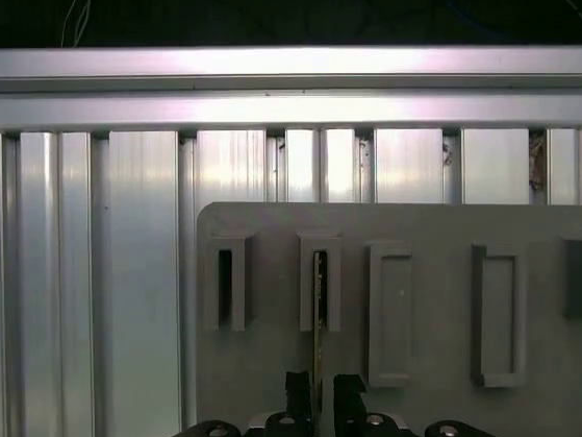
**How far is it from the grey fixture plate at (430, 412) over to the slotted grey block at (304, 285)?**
8.3 cm

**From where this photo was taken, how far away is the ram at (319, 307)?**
15.6 cm

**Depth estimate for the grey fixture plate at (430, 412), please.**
17.6 cm

